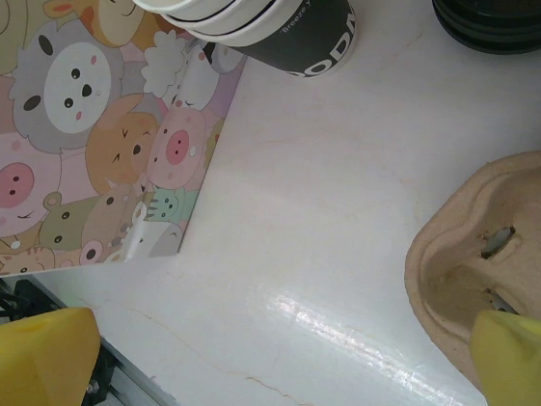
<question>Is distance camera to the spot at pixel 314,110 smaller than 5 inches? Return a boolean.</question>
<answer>False</answer>
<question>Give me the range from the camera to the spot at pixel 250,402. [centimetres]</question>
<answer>30.8 centimetres.</answer>
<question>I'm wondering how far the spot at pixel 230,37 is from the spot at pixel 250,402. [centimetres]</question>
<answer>27.1 centimetres.</answer>
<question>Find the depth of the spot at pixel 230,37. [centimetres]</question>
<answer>19.0 centimetres.</answer>
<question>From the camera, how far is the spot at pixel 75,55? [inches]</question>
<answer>7.9 inches.</answer>
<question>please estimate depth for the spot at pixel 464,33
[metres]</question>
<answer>0.200 metres.</answer>
